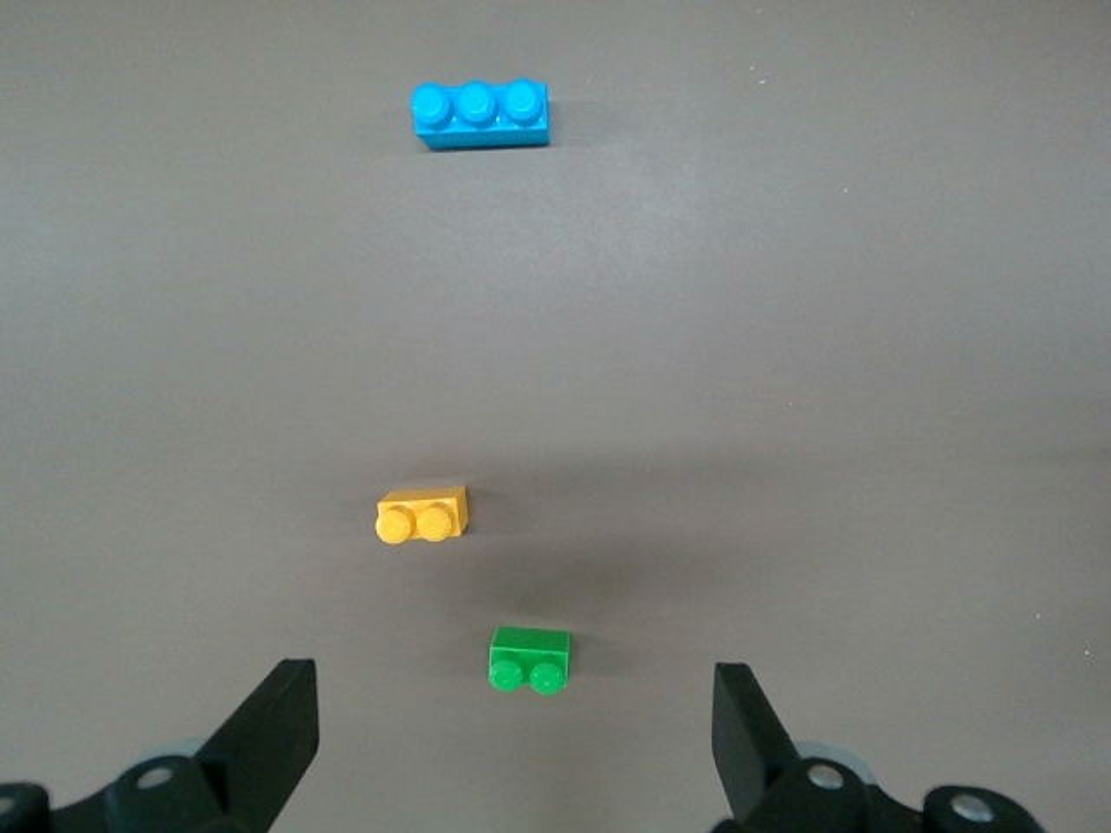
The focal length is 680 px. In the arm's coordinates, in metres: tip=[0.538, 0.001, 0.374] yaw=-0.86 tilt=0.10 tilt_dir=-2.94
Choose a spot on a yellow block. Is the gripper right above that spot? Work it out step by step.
Yellow block: at (414, 512)
Where the gripper would land: (571, 416)
Gap right in the image ≈ -0.123 m
Gap up in the image ≈ -0.067 m
Image right, in the arm's axes = (cos(yaw), sin(yaw)) = (cos(-0.86), sin(-0.86)) = (0.652, -0.758)
Image up, in the arm's axes = (-sin(yaw), cos(yaw)) = (0.758, 0.652)
Move = gap right · image right + gap up · image up = -0.123 · (0.652, -0.758) + (-0.067) · (0.758, 0.652) = (-0.131, 0.050) m
New position = tip + move = (0.538, 0.001) + (-0.131, 0.050) = (0.407, 0.051) m
Length of the move = √((-0.131)² + 0.050²) = 0.140 m
Lined up (within 0.02 m)? 0.140 ≥ 0.02, so no
